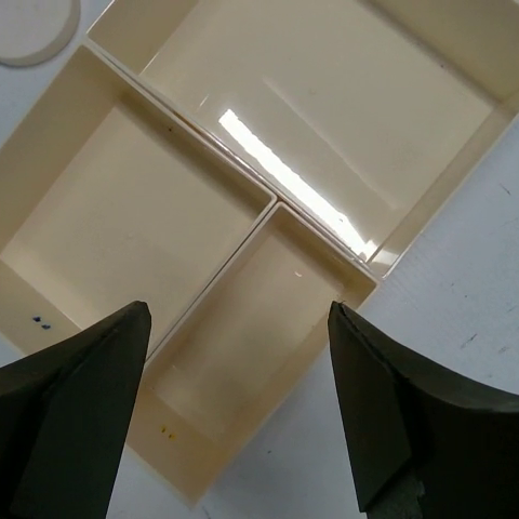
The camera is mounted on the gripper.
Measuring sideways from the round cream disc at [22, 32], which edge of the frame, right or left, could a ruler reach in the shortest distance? left
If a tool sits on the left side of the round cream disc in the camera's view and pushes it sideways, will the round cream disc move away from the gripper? no
